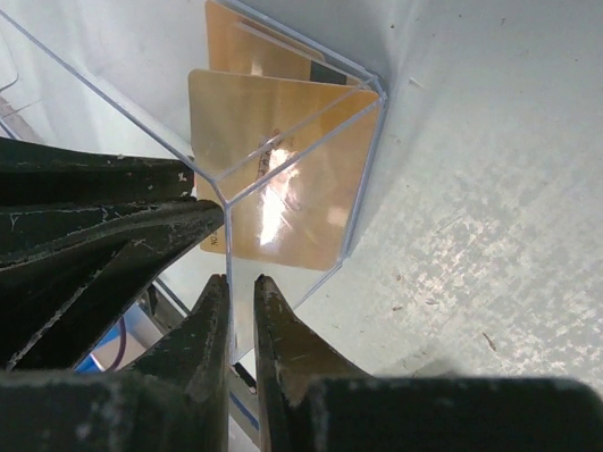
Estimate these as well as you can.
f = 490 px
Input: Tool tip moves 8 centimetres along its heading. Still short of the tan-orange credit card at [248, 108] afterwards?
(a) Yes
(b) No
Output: b
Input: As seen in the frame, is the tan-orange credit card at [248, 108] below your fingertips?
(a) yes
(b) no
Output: b
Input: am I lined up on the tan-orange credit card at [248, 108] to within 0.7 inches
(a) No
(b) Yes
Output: a
